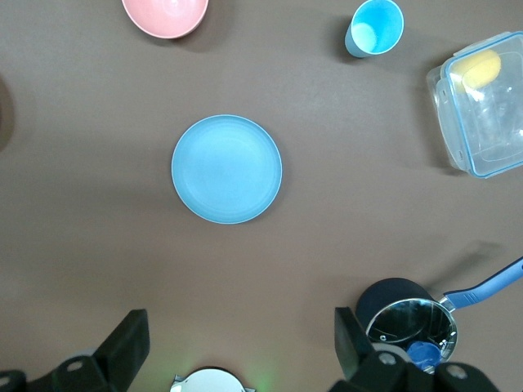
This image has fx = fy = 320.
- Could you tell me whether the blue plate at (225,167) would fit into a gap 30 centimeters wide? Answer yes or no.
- Yes
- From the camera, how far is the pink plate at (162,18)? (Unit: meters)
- 0.529 meters
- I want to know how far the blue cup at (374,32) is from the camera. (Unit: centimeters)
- 53.1 centimeters
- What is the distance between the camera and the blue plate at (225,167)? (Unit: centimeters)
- 58.9 centimeters
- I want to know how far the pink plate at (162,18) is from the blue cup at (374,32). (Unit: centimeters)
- 36.0 centimeters
